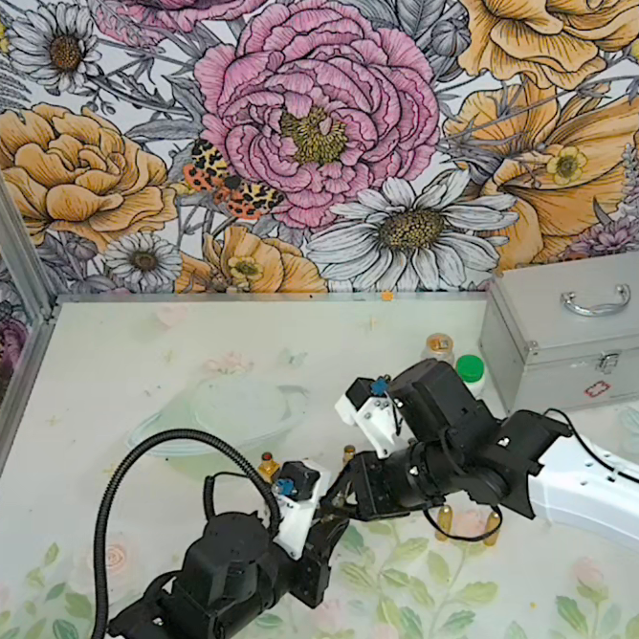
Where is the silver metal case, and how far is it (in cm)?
(615, 331), 101.8 cm
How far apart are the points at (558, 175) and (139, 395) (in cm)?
72.1
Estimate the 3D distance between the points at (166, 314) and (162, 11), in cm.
48.7
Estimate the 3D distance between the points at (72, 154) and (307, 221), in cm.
35.9
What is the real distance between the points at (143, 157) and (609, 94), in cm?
66.9
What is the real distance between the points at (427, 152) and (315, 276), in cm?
30.1
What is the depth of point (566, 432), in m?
0.603
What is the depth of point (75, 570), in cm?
92.5
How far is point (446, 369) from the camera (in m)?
0.652
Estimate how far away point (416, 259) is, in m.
1.228
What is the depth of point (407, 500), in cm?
71.6
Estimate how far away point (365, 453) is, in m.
0.719
